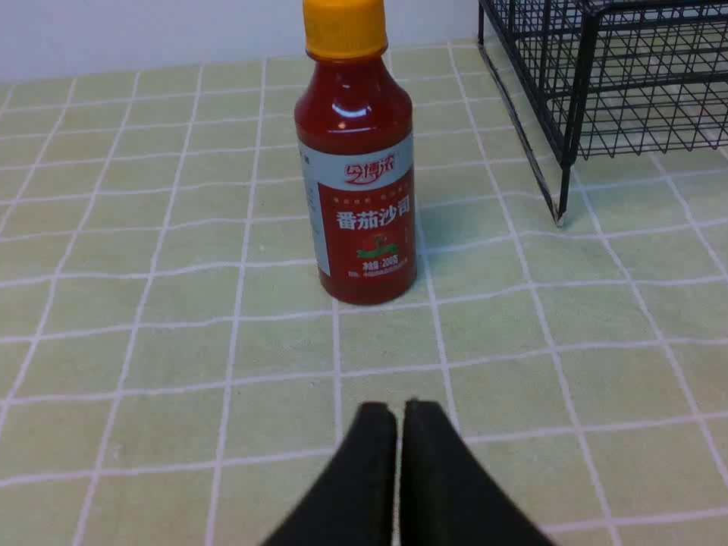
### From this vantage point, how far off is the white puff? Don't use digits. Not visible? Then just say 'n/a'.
n/a

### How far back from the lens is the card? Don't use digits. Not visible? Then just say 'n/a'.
n/a

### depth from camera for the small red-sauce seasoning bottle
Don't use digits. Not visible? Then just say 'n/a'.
two hundred eighty-one millimetres

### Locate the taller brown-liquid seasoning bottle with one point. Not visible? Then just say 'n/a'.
n/a

